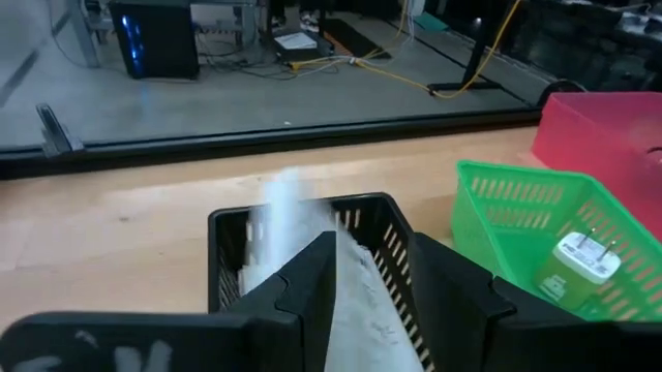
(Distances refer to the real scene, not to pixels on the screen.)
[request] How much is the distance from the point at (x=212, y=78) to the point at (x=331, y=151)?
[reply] around 2.37m
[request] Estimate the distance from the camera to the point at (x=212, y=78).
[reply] around 2.40m
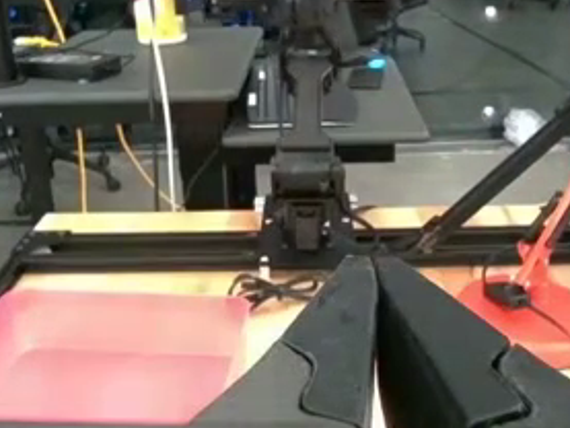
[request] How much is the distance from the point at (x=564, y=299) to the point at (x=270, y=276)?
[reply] around 0.34m
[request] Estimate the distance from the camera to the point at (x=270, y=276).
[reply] around 0.83m
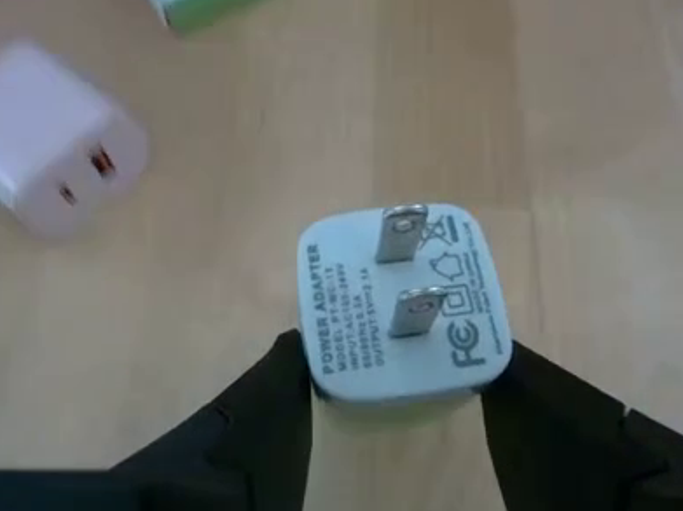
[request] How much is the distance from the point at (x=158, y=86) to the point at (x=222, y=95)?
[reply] around 0.02m
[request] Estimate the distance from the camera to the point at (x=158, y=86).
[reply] around 0.19m
